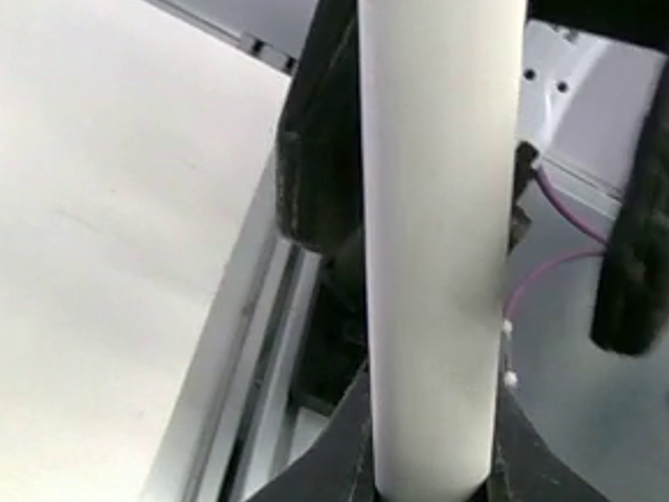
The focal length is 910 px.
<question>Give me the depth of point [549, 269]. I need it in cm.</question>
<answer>About 70.2 centimeters</answer>
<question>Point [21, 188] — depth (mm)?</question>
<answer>About 515 millimeters</answer>
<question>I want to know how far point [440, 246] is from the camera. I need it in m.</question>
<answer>About 0.077 meters</answer>
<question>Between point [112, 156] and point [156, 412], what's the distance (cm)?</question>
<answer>About 18.4 centimeters</answer>
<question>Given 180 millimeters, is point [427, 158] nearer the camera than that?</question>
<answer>Yep</answer>
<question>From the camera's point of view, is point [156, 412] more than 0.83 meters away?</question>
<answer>Nope</answer>
